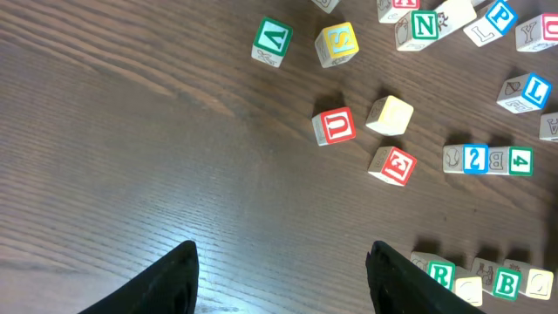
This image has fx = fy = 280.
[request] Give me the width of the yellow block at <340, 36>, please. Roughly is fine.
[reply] 3 cm, roughly.
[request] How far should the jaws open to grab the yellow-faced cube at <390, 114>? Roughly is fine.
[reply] 4 cm, roughly.
